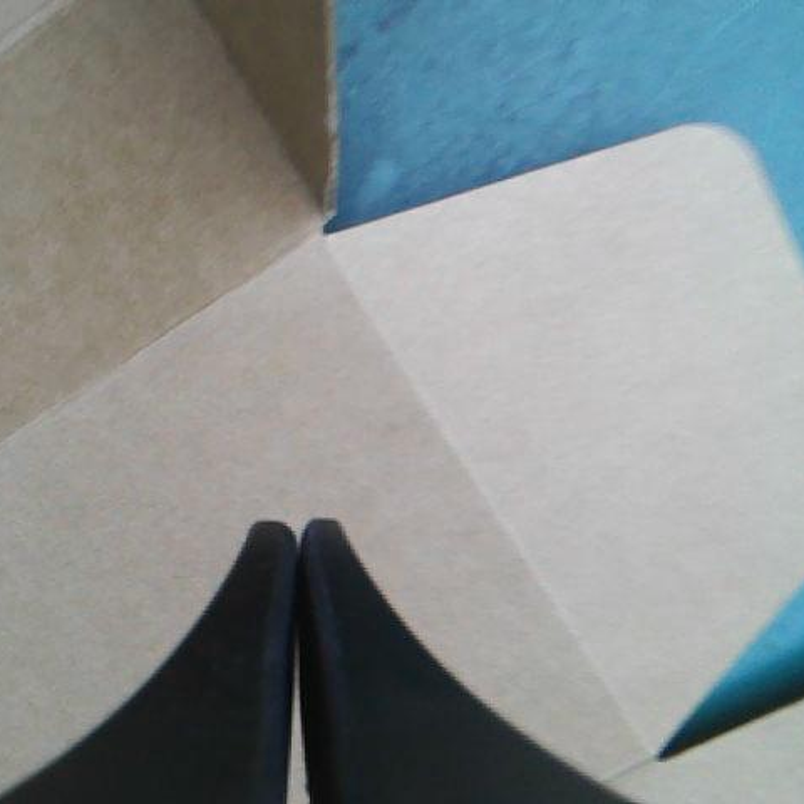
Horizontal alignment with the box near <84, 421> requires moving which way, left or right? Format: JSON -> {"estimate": "left"}
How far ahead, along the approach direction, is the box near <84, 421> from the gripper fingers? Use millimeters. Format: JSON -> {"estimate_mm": 96}
